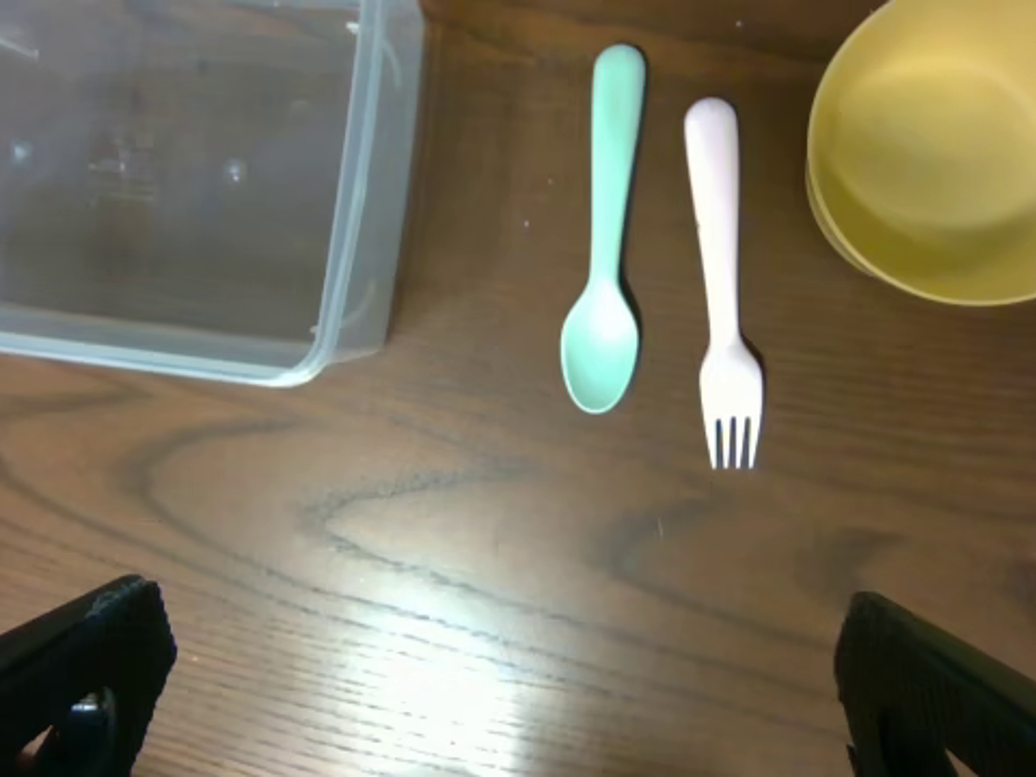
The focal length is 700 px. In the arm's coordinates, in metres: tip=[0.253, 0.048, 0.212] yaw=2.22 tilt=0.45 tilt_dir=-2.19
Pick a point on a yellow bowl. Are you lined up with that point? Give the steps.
Yellow bowl: pixel (996, 115)
Spot straight below the gripper: (566, 461)
Gap right in the image ≈ 0.176 m
Gap up in the image ≈ 0.145 m
Image right, in the arm's axes = (cos(yaw), sin(yaw)) = (cos(2.22), sin(2.22)) = (-0.605, 0.797)
Image up, in the arm's axes = (-sin(yaw), cos(yaw)) = (-0.797, -0.605)
Move = gap right * image right + gap up * image up = 0.176 * (-0.605, 0.797) + 0.145 * (-0.797, -0.605) = (-0.222, 0.053) m
New position = tip + move = (0.253, 0.048) + (-0.222, 0.053) = (0.031, 0.101) m
Length of the move = sqrt((-0.222)^2 + 0.053^2) = 0.228 m
Lined up (within 0.02 m)? 0.228 >= 0.02, so no
